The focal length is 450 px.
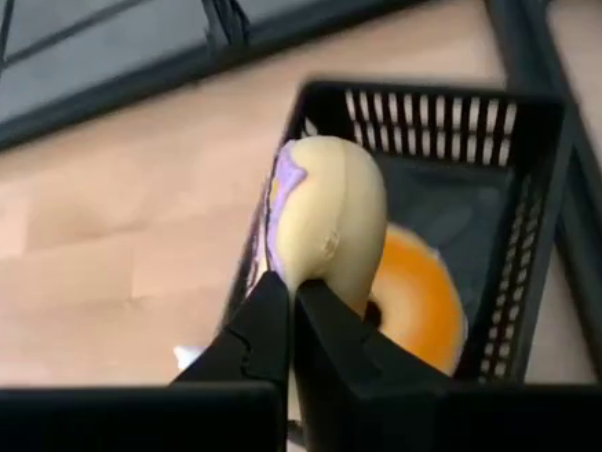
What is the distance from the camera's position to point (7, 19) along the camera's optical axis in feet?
6.640

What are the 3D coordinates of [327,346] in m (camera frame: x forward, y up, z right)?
(0.071, -0.019, 0.004)

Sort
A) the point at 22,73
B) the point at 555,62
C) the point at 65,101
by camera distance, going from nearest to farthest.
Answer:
the point at 555,62
the point at 65,101
the point at 22,73

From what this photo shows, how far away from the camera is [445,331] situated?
0.634 ft

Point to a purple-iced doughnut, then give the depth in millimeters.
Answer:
(327,218), 104 millimeters

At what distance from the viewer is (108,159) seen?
12.57 inches

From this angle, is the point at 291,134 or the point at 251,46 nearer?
the point at 291,134

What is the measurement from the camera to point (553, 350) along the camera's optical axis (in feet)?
0.648

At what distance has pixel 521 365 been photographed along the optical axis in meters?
0.155

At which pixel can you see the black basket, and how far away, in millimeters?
(499, 247), 216 millimeters

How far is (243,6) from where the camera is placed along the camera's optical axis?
298mm

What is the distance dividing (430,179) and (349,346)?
0.180m

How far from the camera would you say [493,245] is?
21.7cm

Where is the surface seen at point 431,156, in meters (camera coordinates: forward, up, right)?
(0.233, 0.035, 0.065)

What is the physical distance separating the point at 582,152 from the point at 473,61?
7.9 cm

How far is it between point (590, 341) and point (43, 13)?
94.75 inches

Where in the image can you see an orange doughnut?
[424,309]

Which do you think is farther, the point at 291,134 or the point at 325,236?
the point at 291,134

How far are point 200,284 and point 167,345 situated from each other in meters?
0.040

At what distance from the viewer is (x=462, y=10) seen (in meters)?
0.256
